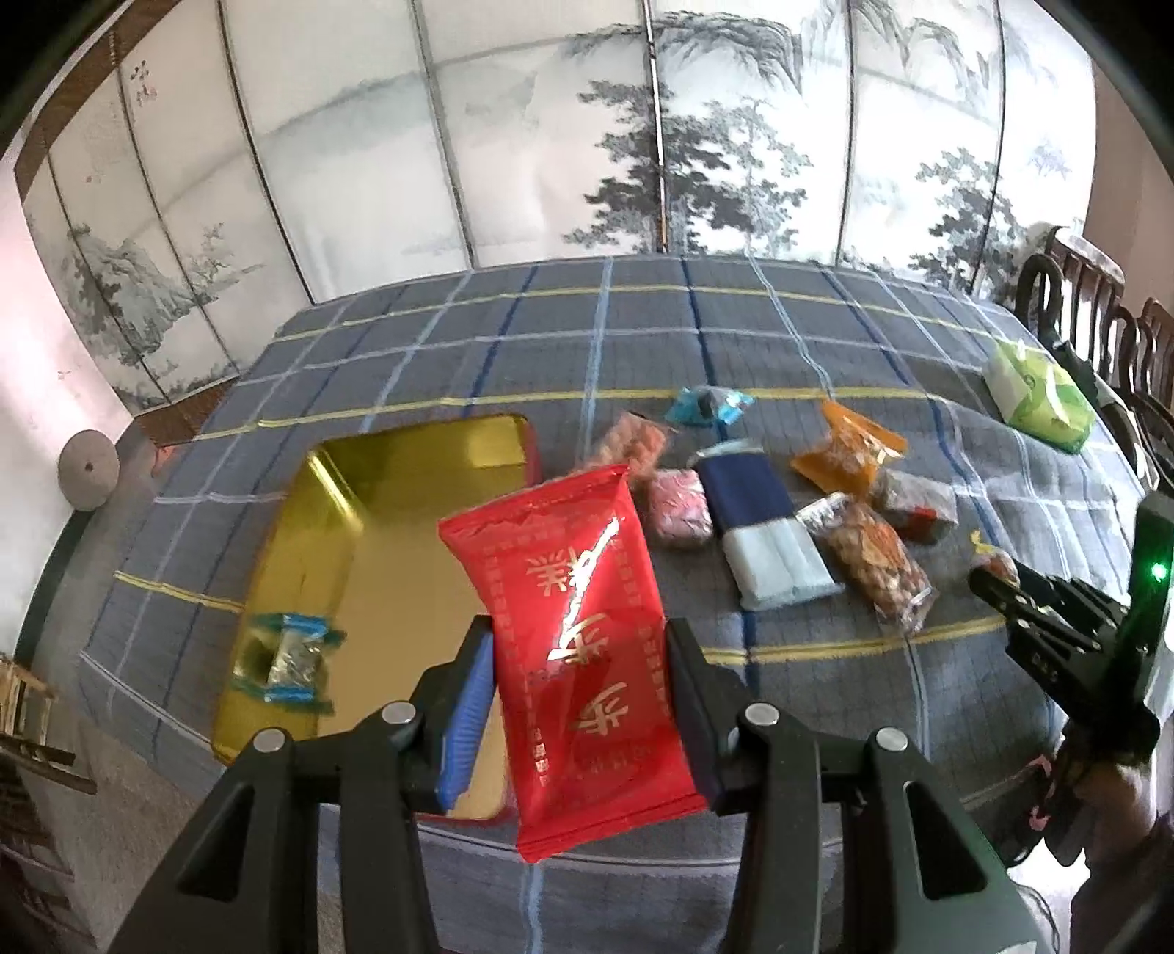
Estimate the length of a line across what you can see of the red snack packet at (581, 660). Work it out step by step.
Actual size ≈ 4.2 cm
Edge pixels: (497, 681), (664, 640)
Apparent size = √((664 - 497)² + (681 - 640)²) = 172 px
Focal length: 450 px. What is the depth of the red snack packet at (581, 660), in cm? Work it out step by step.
Depth = focal length × actual size / apparent size = 450 × 4.2 / 172 = 11.0 cm
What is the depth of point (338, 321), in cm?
56.7
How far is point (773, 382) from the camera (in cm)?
35.6
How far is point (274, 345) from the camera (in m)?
0.565
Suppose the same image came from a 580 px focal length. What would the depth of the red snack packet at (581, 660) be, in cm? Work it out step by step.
Depth = focal length × actual size / apparent size = 580 × 4.2 / 172 = 14.2 cm
